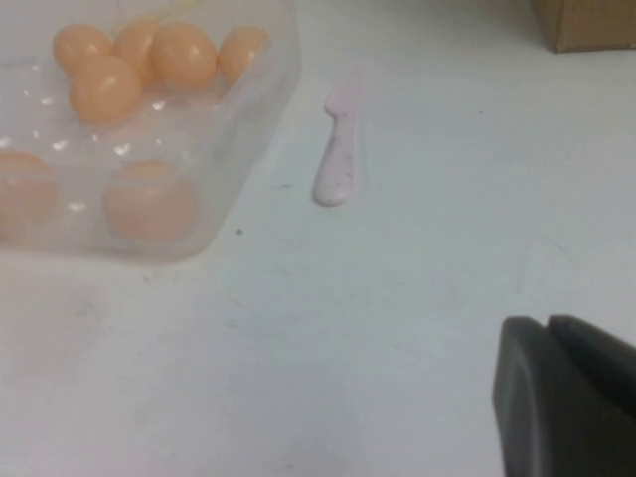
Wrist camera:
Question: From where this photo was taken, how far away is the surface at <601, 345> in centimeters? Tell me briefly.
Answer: 10.0 cm.

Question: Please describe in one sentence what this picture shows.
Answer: A pink knife lies on a pale surface beside a translucent container holding several orange-brown, egg-like objects, with part of a brown box at the upper right and a dark gripper at the lower right.

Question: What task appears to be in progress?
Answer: Apparently picking up or sorting objects

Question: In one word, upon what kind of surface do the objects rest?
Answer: Table

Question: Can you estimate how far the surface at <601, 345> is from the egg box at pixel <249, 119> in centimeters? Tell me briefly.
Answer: Estimated: 29.8 cm.

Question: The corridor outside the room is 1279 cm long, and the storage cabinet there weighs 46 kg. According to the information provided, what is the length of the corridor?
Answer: 1279 cm

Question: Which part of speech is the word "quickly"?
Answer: An adverb

